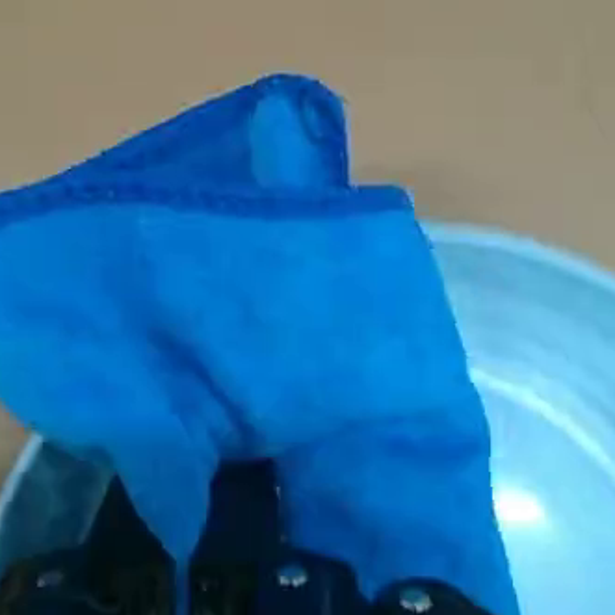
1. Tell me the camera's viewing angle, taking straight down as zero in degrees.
15
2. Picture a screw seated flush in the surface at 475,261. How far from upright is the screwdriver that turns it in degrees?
58
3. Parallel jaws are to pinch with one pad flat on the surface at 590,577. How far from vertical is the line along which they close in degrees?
2
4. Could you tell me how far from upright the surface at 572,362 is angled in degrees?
57
